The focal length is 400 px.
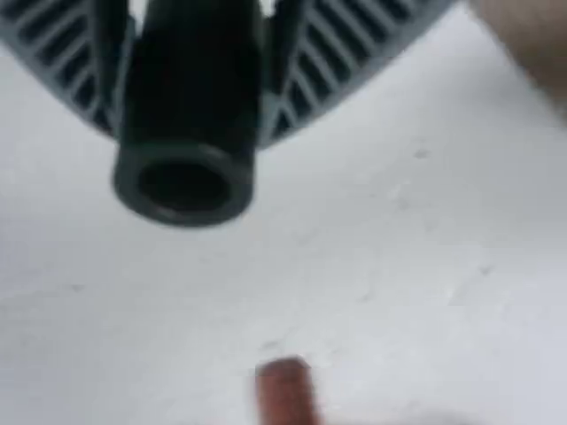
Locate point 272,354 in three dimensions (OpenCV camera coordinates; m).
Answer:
(-0.003, 0.086, 0.235)

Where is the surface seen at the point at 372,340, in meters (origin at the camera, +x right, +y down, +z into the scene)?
(0.053, 0.076, 0.229)

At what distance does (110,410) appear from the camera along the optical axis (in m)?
0.24

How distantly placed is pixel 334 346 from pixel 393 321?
0.04m

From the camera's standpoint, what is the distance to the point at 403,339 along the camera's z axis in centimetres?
22.6

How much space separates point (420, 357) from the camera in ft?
0.72

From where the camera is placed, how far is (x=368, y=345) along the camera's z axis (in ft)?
0.75

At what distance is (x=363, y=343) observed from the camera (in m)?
0.23

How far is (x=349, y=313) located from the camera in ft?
0.78

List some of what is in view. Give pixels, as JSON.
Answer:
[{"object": "black sleeve", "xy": [184, 133]}]

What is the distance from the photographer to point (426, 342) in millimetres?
224

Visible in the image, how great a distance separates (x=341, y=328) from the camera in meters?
0.23
